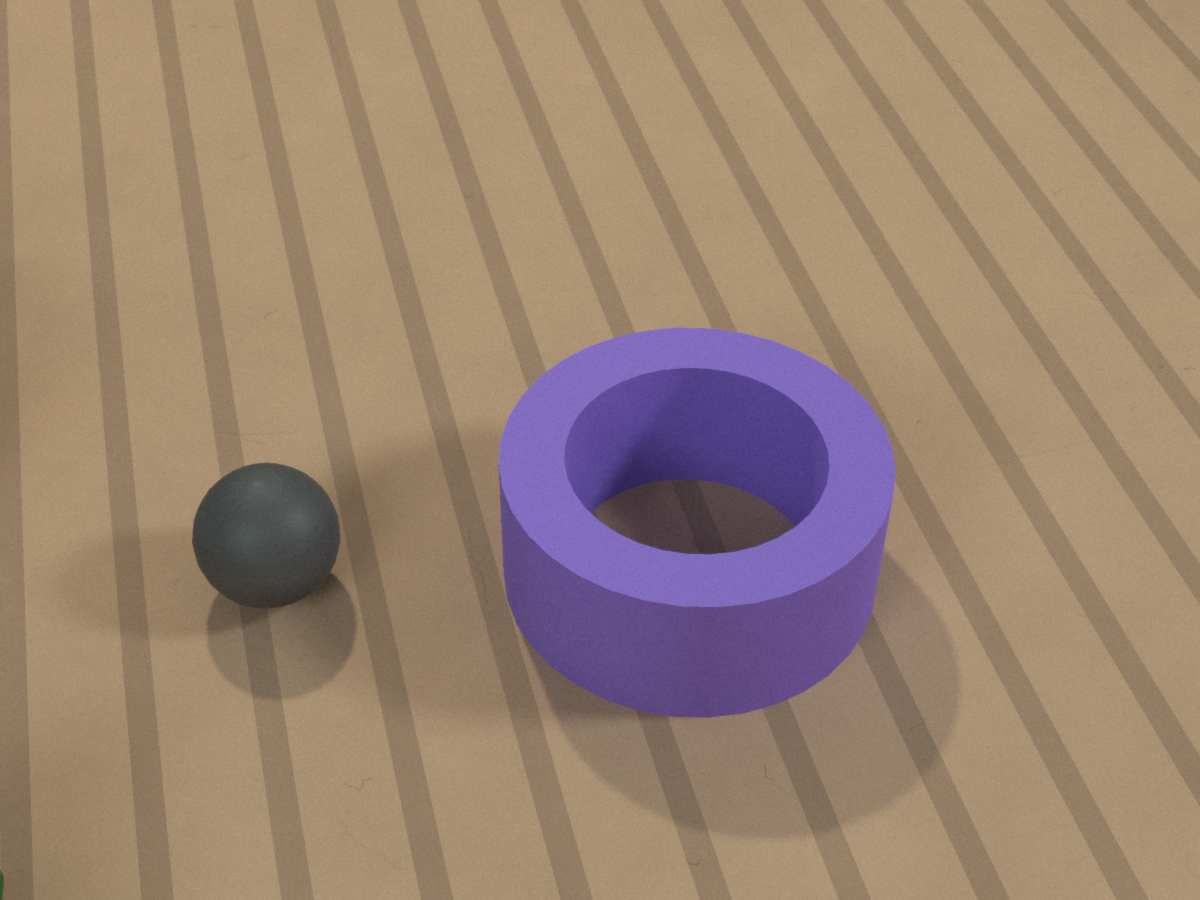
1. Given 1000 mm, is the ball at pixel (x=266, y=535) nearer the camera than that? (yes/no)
yes
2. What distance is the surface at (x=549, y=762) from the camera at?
Looks like 483 mm.
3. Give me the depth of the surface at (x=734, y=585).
It's 466 mm away.
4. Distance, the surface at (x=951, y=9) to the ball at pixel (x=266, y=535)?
They're about 433 mm apart.
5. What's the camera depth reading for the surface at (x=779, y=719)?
Maybe 494 mm.
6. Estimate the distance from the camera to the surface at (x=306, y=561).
499 mm, roughly.
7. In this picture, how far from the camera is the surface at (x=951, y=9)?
The depth is 771 mm.
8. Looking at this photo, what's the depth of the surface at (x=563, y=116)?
Roughly 709 mm.
